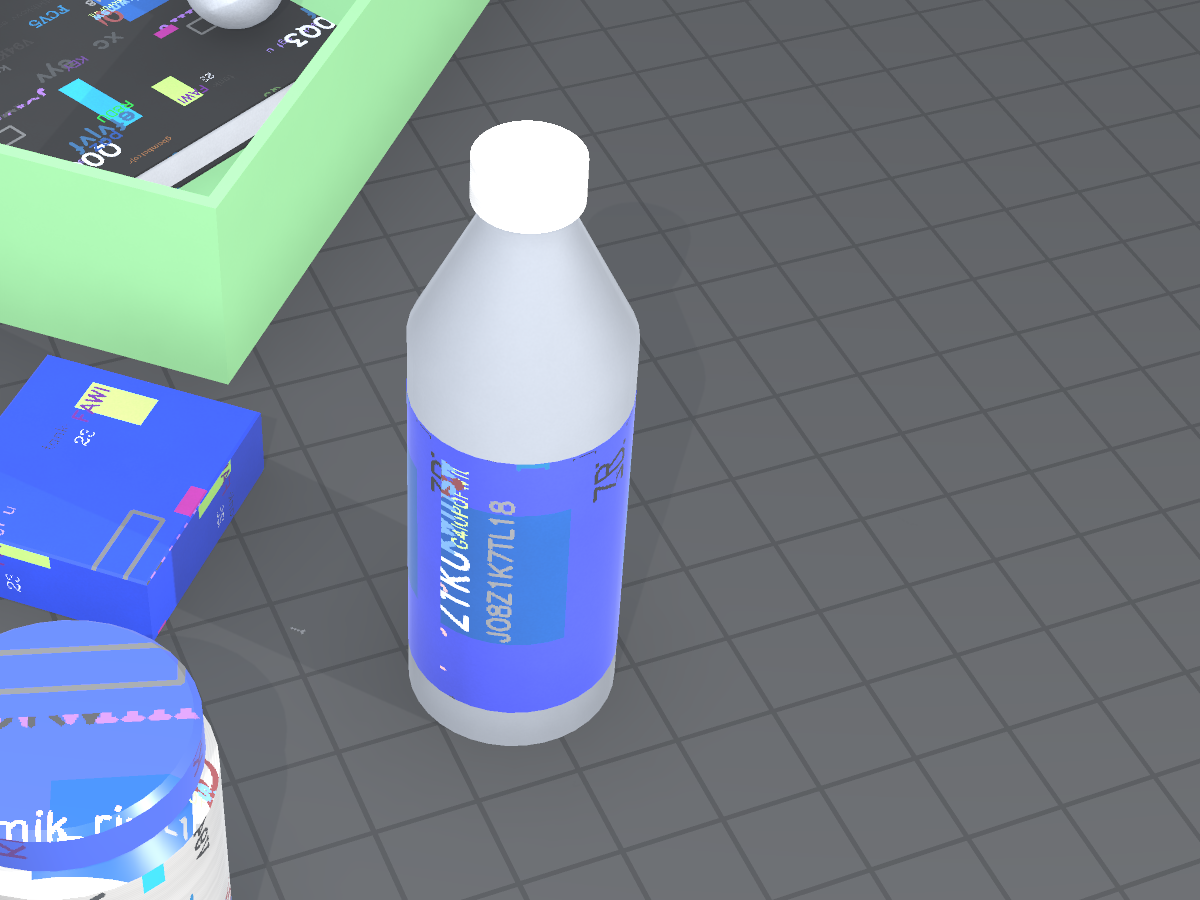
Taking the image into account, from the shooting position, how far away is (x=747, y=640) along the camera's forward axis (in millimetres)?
786

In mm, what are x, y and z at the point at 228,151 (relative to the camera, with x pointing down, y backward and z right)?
(-111, -947, -138)

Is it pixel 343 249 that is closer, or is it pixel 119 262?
pixel 119 262

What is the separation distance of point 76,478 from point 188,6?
26.9 centimetres

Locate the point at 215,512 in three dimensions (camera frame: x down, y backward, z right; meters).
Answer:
(0.020, -0.796, -0.120)

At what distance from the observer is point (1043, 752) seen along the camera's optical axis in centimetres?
75.9

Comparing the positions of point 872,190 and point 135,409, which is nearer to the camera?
point 135,409

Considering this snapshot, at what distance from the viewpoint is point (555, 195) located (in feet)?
2.078

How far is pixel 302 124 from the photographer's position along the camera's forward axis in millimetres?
864

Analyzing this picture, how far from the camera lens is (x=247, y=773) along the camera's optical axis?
73.9cm

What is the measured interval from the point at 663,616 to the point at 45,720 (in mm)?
234

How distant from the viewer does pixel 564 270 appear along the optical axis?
65.1 centimetres

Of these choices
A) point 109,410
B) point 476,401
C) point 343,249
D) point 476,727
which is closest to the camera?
point 476,401

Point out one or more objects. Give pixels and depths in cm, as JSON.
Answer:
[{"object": "bottle", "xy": [519, 452], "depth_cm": 66.9}]

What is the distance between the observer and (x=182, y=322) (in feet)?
2.780

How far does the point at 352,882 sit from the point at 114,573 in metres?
0.122

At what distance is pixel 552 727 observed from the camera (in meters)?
0.750

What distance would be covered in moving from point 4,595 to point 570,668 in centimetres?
18.1
